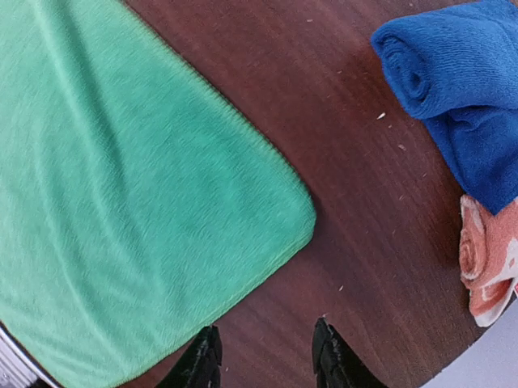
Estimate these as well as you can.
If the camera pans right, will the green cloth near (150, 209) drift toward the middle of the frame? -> No
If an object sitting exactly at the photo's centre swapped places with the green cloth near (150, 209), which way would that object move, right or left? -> Left
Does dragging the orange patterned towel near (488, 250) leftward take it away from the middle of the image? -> No
